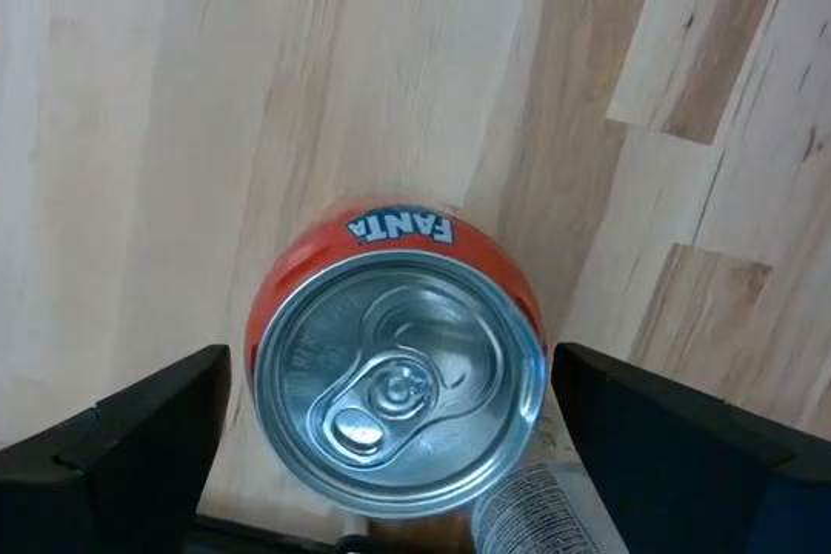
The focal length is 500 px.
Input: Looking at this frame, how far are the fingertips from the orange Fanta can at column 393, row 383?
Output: 0.7 inches
